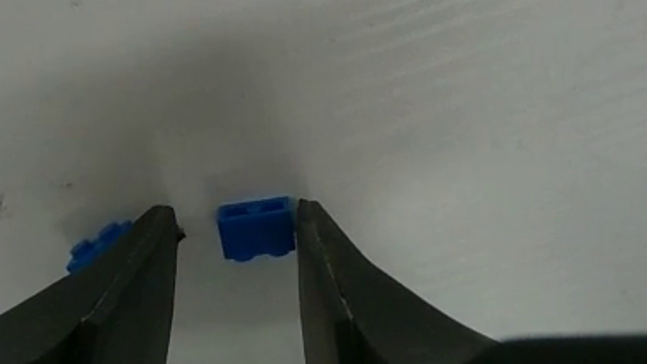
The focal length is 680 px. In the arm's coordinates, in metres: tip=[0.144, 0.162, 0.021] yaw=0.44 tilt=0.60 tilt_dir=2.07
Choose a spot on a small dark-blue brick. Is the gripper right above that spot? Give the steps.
Small dark-blue brick: at (256, 229)
Spot straight below the gripper: (235, 218)
Error right in the image: about 0.005 m
Error up in the image: about -0.001 m
Image right, in the arm's axes = (cos(yaw), sin(yaw)) = (cos(0.44), sin(0.44)) = (0.905, 0.426)
Image up, in the arm's axes = (-sin(yaw), cos(yaw)) = (-0.426, 0.905)
Move = error right * image right + error up * image up = 0.005 * (0.905, 0.426) + (-0.001) * (-0.426, 0.905) = (0.005, 0.001) m
New position = tip + move = (0.144, 0.162) + (0.005, 0.001) = (0.149, 0.163) m
Length of the move = sqrt(0.005^2 + 0.001^2) = 0.005 m
Lined up (within 0.02 m)? 0.005 < 0.02, so yes
